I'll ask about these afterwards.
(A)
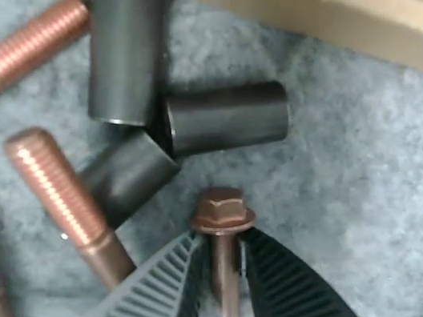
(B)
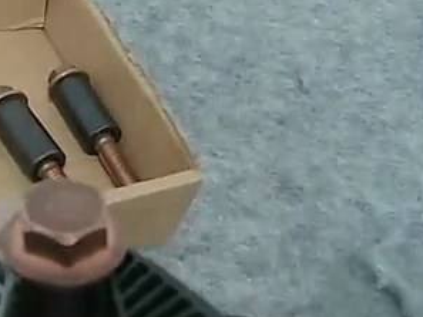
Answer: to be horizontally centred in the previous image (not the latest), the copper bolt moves right.
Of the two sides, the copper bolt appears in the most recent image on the left.
